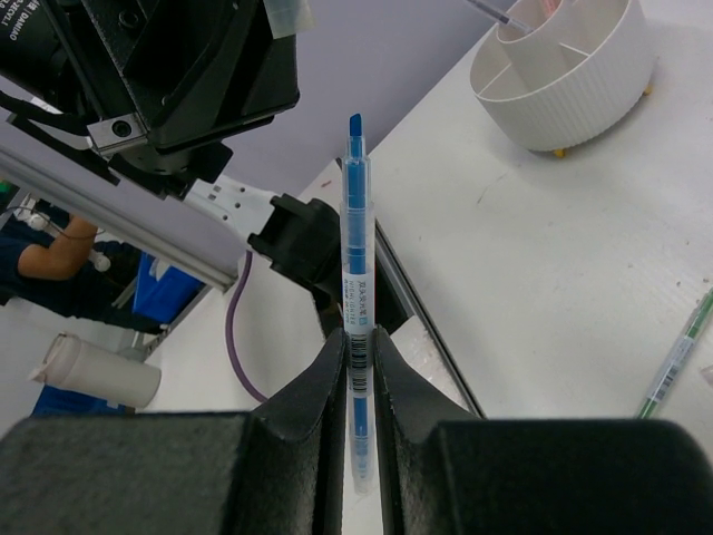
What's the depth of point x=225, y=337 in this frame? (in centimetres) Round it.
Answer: 73 centimetres
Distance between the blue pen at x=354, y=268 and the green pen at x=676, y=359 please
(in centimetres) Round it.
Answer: 27 centimetres
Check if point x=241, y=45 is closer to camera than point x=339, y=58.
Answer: Yes
